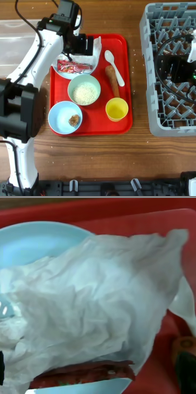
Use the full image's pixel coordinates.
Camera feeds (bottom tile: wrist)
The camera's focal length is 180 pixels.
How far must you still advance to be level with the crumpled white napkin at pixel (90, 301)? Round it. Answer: about 7 centimetres
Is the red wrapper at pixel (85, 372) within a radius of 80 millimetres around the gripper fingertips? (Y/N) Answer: Y
